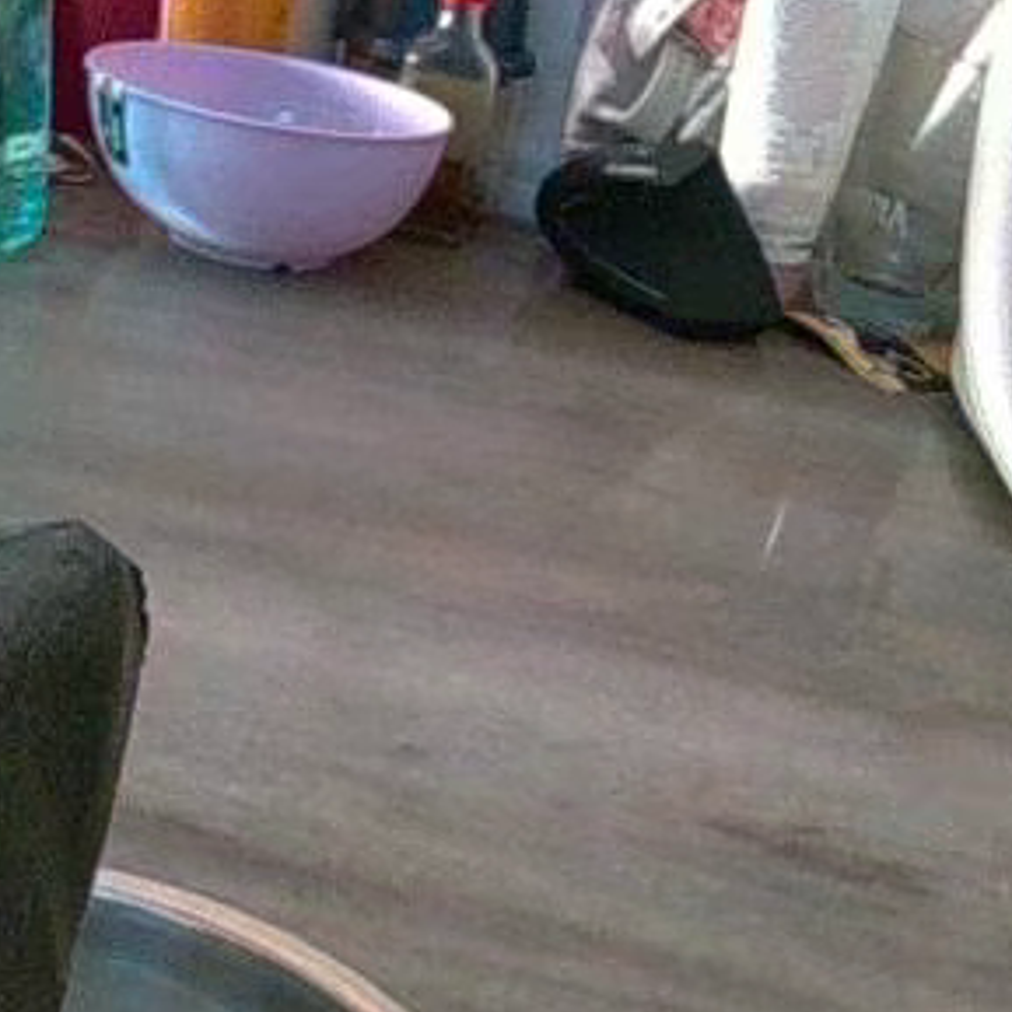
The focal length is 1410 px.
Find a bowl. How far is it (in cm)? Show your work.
Location: (274, 159)
Endpoints: (95, 134), (424, 184)
Span in the image = √((424 − 95)² + (184 − 134)²) = 333 px
True span ≈ 12.2 cm
Depth = focal length × true span ÷ span in the image = 1410 × 12.2 ÷ 333 = 51.7 cm
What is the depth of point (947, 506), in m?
0.47
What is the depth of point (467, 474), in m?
0.41
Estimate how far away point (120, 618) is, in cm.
9.5
